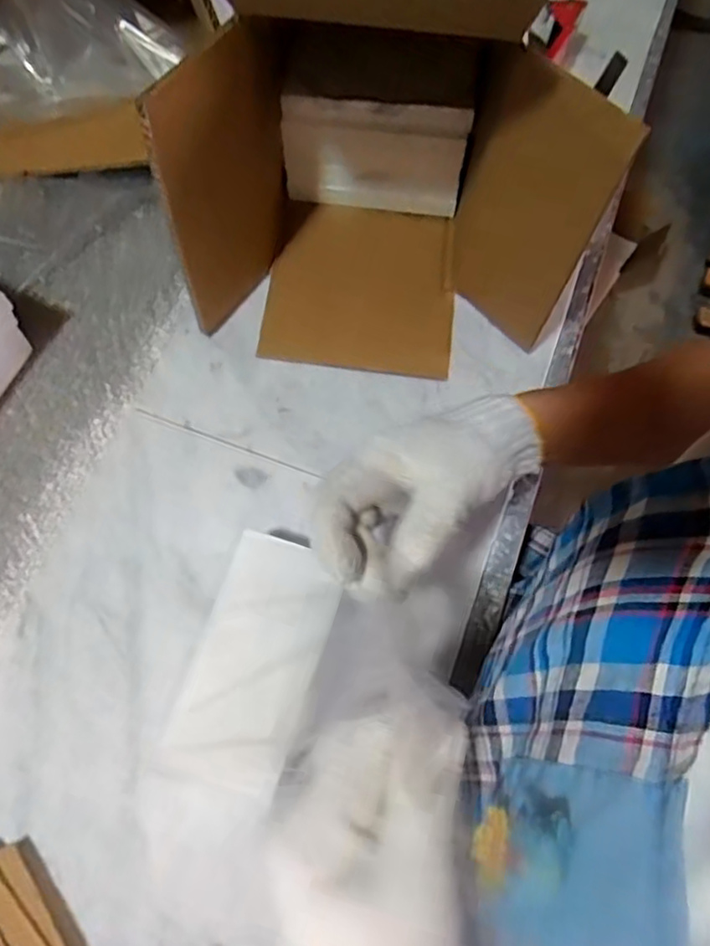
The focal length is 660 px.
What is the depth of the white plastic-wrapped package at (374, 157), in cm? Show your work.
Endpoints: (283, 151), (460, 172)
True size ≈ 15.1 cm
Size in the image = √((460 - 283)² + (172 - 151)²) = 178 px
Depth = focal length · true size / size in the image = 660 · 15.1 / 178 = 56.0 cm
